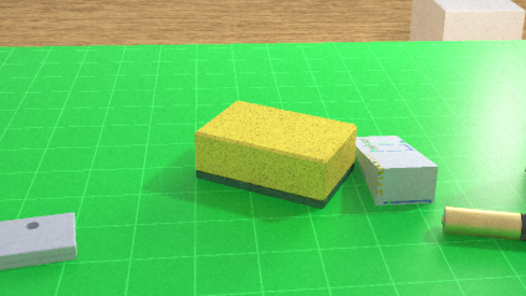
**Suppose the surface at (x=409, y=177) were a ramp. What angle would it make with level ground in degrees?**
90°

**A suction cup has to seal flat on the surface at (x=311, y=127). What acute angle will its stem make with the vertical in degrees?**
0°

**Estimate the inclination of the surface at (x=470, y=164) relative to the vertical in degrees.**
90°

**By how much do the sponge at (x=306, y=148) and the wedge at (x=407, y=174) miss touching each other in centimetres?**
0.5 cm

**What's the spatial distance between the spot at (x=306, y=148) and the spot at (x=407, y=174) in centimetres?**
7.5 cm

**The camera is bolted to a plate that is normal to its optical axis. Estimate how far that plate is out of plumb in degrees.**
27°

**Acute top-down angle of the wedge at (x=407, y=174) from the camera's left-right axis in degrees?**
85°

